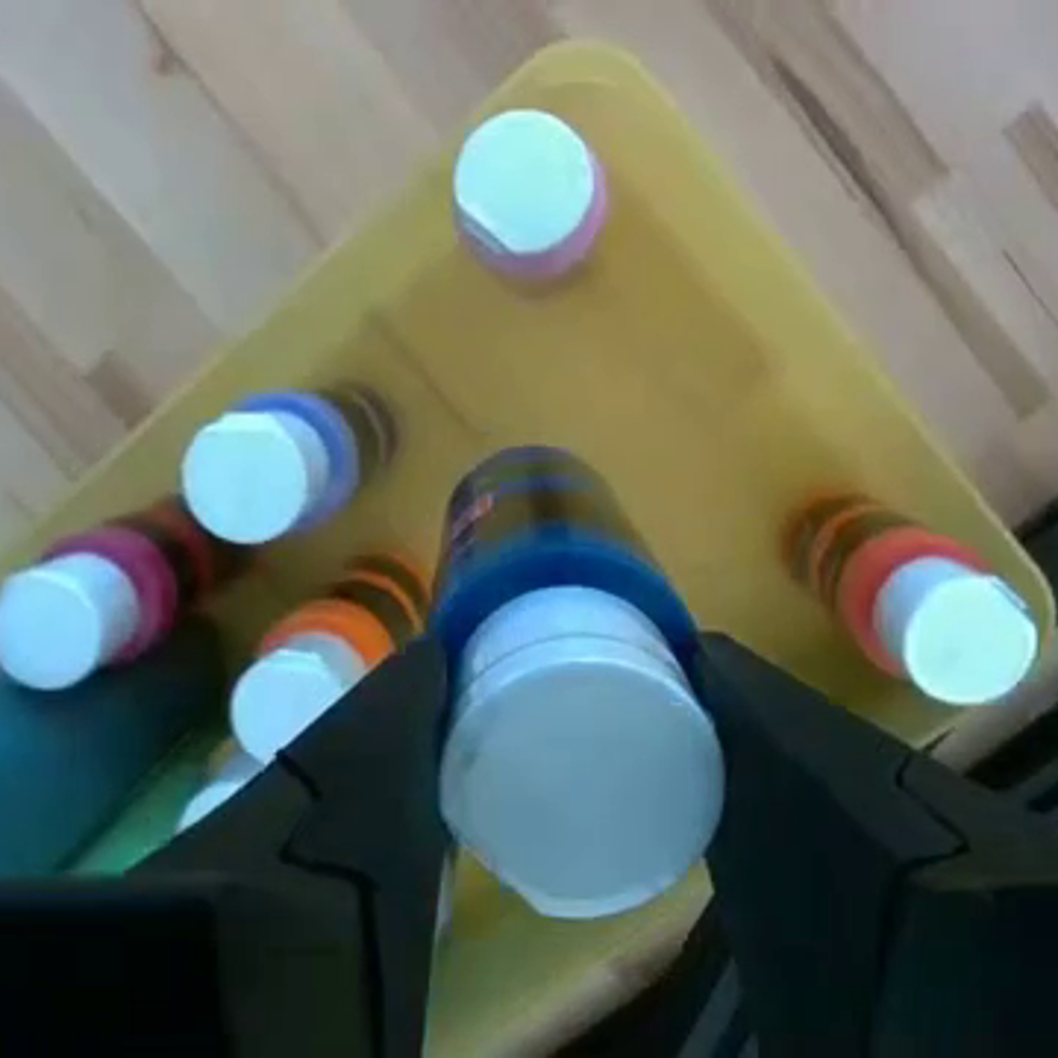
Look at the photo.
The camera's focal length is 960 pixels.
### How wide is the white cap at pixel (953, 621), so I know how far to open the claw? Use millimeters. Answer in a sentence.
Edge to edge, the white cap at pixel (953, 621) spans 32 mm.

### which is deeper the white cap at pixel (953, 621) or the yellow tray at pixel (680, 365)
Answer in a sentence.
Depth comparison of the white cap at pixel (953, 621) and the yellow tray at pixel (680, 365): the farther is the yellow tray.

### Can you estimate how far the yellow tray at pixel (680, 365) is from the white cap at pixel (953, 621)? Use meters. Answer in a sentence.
The direct distance between the white cap at pixel (953, 621) and the yellow tray at pixel (680, 365) works out to 0.120 m.

